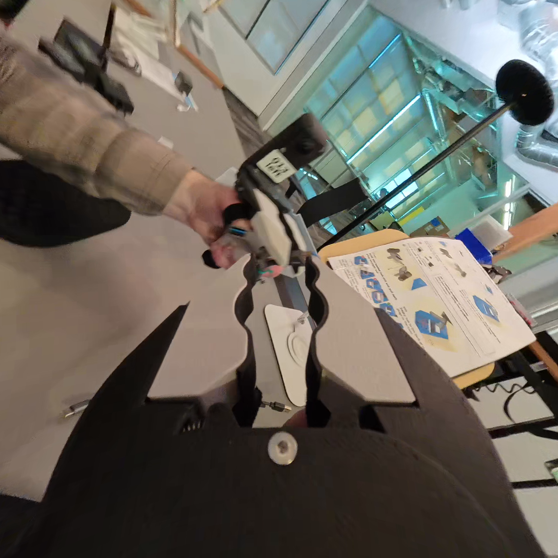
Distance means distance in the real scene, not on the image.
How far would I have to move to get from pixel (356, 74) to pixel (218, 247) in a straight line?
Best guess: 633.2 cm.
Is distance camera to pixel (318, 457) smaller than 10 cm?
yes
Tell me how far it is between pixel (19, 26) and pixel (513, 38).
Around 391.0 cm.
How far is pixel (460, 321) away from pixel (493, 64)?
About 358.4 cm, straight-line.
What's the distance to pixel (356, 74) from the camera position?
Close to 487.4 cm.
